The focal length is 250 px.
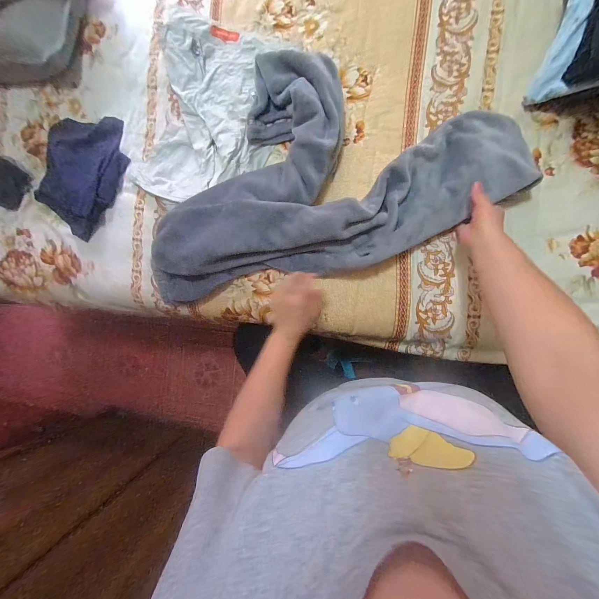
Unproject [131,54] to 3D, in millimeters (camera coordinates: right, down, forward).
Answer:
(-423, -617, 637)

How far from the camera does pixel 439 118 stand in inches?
20.37

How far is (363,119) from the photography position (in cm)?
55.3

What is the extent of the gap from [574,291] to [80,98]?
1.213 m

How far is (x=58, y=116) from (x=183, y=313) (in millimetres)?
629

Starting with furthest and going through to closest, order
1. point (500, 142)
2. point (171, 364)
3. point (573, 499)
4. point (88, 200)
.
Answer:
point (171, 364) → point (88, 200) → point (500, 142) → point (573, 499)

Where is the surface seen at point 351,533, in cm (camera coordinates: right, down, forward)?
(3.9, 17.6, 19.0)

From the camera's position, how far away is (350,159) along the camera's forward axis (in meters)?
0.552

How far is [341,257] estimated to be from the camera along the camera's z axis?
505 millimetres

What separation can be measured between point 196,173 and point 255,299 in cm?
33.4

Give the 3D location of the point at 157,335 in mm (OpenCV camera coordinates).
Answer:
(-629, 159, 1121)

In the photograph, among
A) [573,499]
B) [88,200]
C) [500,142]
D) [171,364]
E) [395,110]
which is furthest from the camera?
[171,364]

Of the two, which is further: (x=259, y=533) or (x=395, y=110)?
(x=395, y=110)

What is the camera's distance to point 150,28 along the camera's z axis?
64.4cm

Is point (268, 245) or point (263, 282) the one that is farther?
point (263, 282)

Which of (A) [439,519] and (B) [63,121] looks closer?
(A) [439,519]

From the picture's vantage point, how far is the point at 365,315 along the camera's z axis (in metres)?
0.544

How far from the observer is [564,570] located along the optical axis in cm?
14.5

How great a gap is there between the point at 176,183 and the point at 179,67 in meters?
0.262

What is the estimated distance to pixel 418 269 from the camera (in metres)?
0.512

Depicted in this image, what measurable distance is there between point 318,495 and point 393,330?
0.382 meters

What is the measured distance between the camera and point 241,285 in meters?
0.573

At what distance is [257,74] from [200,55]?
0.581 ft
